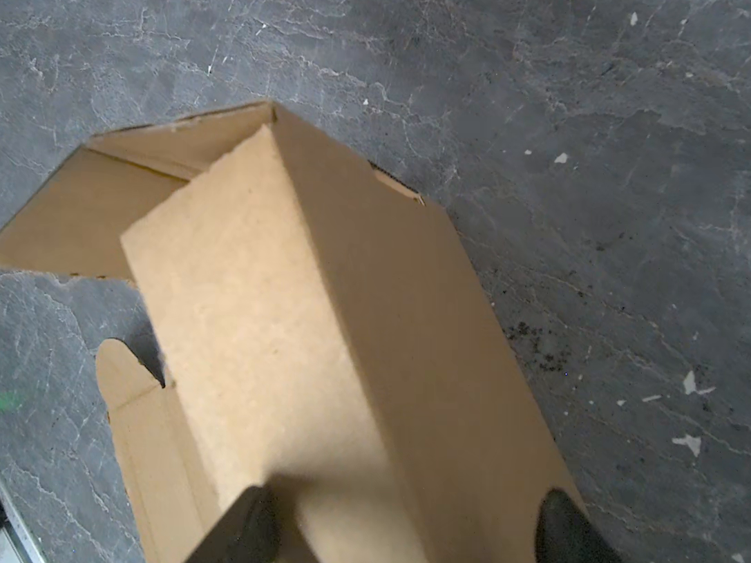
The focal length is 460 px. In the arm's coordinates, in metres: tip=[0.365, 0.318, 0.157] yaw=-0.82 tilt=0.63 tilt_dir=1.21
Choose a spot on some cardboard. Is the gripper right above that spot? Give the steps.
Cardboard: pixel (350, 391)
Going straight down, the gripper lands at: (403, 509)
Offset right in the image ~ -0.006 m
Offset up in the image ~ 0.024 m
Image right, in the arm's axes = (cos(yaw), sin(yaw)) = (cos(-0.82), sin(-0.82)) = (0.682, -0.731)
Image up, in the arm's axes = (-sin(yaw), cos(yaw)) = (0.731, 0.682)
Move = offset right * image right + offset up * image up = -0.006 * (0.682, -0.731) + 0.024 * (0.731, 0.682) = (0.013, 0.021) m
Goal = tip + move = (0.365, 0.318) + (0.013, 0.021) = (0.378, 0.339) m
Distance to move = sqrt(0.013**2 + 0.021**2) = 0.025 m
Lined up (within 0.02 m)? 0.025 >= 0.02, so no
